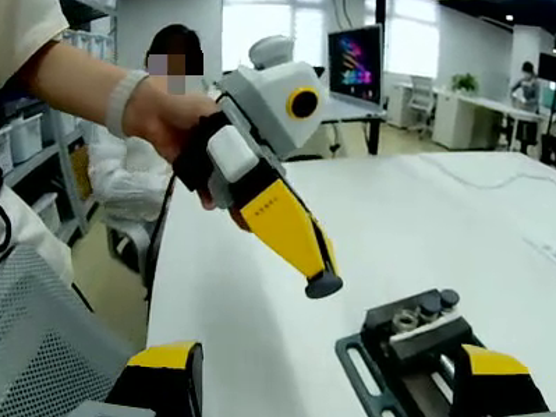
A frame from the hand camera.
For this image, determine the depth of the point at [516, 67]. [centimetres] about 350.4 cm
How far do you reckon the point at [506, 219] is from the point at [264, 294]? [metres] about 0.460 m
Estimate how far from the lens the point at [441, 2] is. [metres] about 3.430 m
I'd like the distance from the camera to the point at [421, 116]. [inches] about 154.0 in
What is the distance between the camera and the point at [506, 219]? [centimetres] about 43.2 cm
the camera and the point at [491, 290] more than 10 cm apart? yep
